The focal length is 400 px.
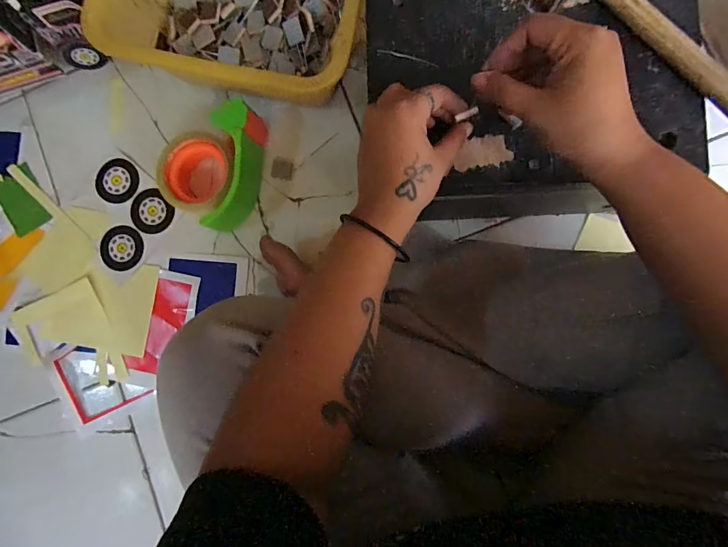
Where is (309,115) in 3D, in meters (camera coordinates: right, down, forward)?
(-0.069, -0.200, 0.507)

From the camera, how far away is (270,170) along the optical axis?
0.503m

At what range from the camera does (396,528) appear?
1.086ft

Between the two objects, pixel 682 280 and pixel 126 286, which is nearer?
pixel 682 280

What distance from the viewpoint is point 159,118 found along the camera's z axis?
52.9cm

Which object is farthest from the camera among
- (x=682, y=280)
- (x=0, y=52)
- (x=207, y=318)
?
(x=0, y=52)

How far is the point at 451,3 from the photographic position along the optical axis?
358 mm

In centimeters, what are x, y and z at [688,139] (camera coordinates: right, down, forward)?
(26.5, -11.0, 32.8)

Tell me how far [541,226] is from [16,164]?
2.237 feet

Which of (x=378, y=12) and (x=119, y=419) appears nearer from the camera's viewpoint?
(x=378, y=12)

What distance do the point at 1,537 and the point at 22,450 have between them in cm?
14.1

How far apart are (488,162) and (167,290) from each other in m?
0.403

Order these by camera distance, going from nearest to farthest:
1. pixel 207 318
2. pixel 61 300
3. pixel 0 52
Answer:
pixel 207 318
pixel 0 52
pixel 61 300

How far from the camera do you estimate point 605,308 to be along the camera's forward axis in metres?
0.344

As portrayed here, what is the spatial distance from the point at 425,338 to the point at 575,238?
0.749 feet

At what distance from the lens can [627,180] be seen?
251mm

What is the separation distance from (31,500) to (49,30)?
1.986 feet

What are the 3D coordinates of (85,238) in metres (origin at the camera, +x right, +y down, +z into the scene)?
(-0.365, -0.045, 0.526)

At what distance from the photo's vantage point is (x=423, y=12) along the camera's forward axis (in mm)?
362

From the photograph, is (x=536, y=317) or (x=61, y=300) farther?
(x=61, y=300)

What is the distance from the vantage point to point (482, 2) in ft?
1.162

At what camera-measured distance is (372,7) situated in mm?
365

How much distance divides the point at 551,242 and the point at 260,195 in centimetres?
35.7
